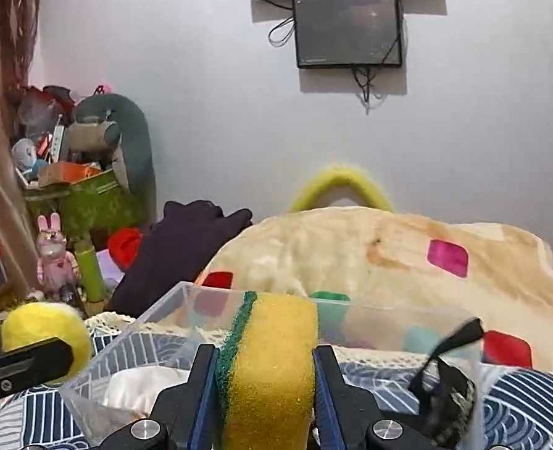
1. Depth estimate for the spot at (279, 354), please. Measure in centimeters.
11.1 centimeters
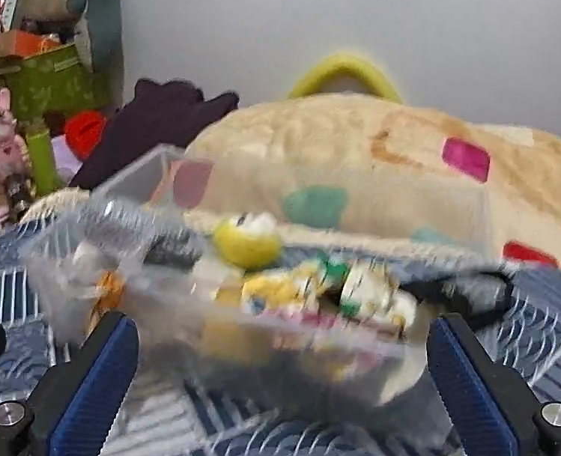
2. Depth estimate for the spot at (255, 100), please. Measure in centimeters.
165.5 centimeters
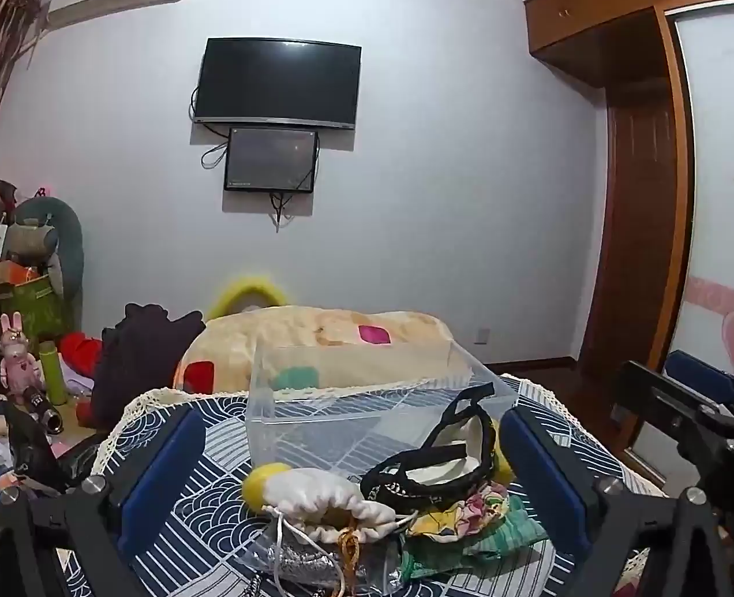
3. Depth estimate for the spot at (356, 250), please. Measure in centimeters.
168.0 centimeters
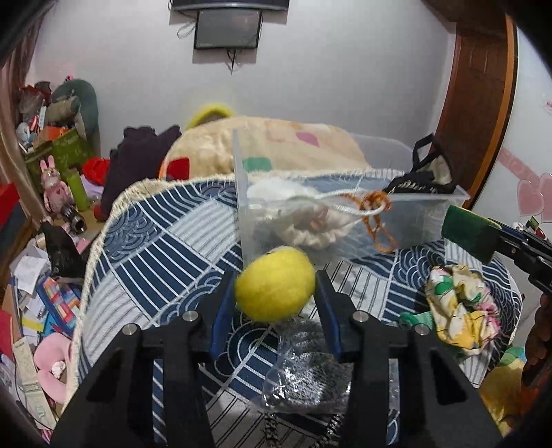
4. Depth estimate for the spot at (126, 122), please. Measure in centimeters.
108.9 centimeters
